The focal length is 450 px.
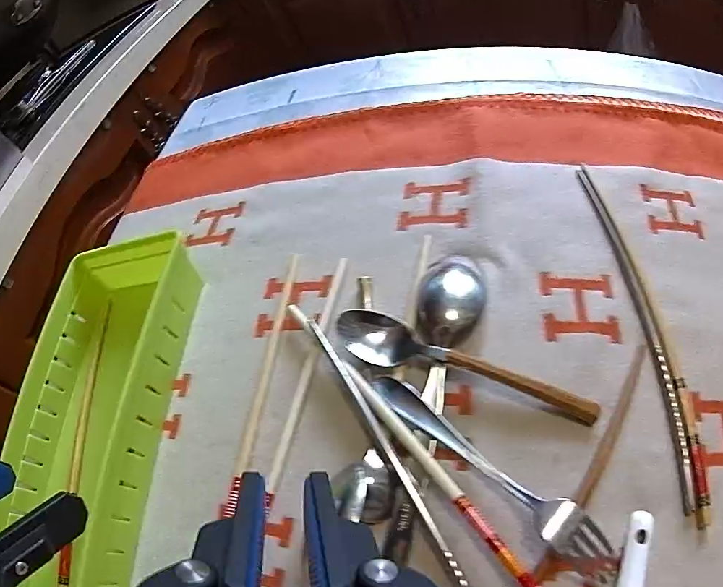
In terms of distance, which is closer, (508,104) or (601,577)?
(601,577)

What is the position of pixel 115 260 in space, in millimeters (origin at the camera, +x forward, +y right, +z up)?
(308, -190, 32)

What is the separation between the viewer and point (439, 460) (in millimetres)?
204

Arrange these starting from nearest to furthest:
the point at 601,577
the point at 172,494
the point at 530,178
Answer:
the point at 601,577, the point at 172,494, the point at 530,178

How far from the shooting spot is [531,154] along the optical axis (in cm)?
30.2

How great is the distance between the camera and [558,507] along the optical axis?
161 mm

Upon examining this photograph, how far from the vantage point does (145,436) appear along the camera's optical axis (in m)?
0.231

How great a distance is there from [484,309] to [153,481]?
0.730ft

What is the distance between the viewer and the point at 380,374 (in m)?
0.230

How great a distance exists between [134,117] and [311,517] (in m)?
0.577

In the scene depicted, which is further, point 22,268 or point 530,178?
point 22,268

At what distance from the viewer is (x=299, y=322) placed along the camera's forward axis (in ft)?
0.849

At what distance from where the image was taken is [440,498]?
0.632ft

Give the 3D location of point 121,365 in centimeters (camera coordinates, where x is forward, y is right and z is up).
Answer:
(28.7, -17.6, -4.9)

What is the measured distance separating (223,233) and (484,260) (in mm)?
197

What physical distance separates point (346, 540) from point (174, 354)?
21.9cm

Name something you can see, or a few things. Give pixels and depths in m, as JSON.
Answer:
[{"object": "long metal chopstick", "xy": [651, 327], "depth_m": 0.211}, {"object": "fork", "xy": [562, 523], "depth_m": 0.156}]

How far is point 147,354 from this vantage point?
23.8 cm
